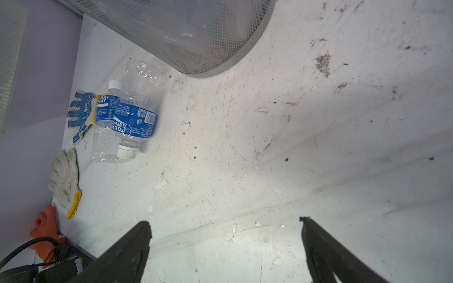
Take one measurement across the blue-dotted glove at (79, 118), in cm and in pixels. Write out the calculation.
Real size ≈ 15.2 cm
Opposite edges: (73, 143), (87, 92)
Size in pixels = √((87 - 73)² + (143 - 92)²) = 53 px
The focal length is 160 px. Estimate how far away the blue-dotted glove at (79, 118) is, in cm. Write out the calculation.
Distance = focal length × real size / size in pixels = 160 × 15.2 / 53 = 45.9 cm
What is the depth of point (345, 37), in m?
0.180
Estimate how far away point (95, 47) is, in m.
0.512
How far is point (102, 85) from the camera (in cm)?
45.2
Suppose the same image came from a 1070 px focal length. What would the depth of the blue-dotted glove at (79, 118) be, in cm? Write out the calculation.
Distance = focal length × real size / size in pixels = 1070 × 15.2 / 53 = 306.9 cm
